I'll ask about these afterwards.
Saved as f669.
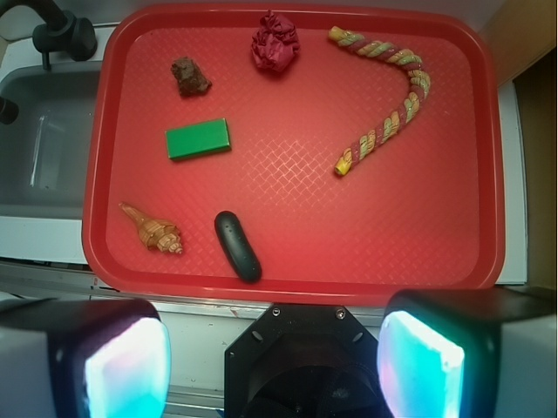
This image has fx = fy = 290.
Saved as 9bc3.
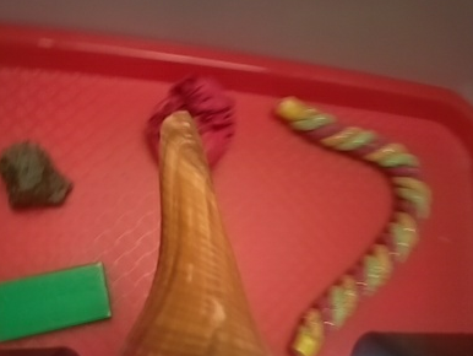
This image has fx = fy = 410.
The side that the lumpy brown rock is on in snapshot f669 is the left.
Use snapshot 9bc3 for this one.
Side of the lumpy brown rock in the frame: left.
